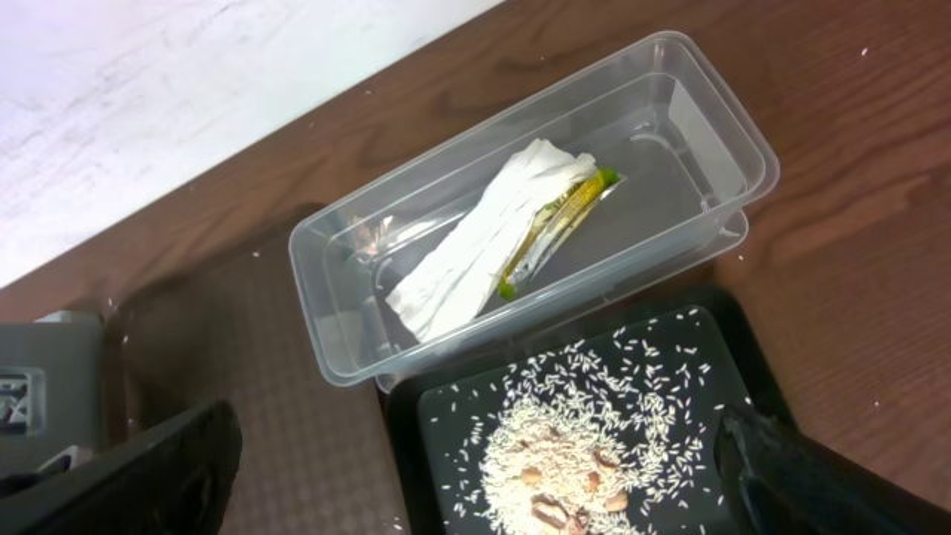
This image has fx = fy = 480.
[request] Are my finger tips less than 77 cm off from the white napkin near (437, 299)?
[reply] yes
[request] How far from the tips of my gripper is the black tray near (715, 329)?
[reply] about 31.8 cm
